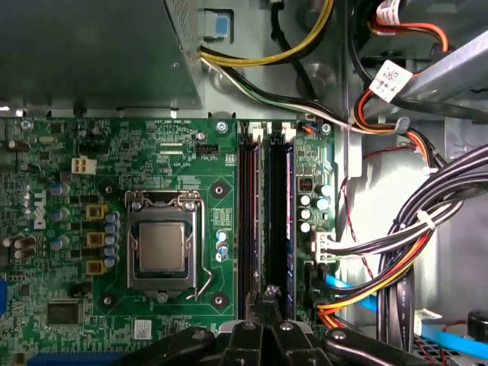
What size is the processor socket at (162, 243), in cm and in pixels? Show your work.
Physical size ~ 3.3 cm
Edge pixels: (162, 222), (162, 271)
Size in pixels = 271 - 222 = 49 px
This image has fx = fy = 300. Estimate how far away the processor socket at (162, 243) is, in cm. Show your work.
Depth = focal length * physical size / size in pixels = 300 * 3.3 / 49 = 20.2 cm
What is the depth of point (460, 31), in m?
0.18
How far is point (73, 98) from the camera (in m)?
0.19
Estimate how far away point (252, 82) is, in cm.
22.0
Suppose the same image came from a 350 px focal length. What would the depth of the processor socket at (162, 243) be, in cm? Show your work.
Depth = focal length * physical size / size in pixels = 350 * 3.3 / 49 = 23.6 cm
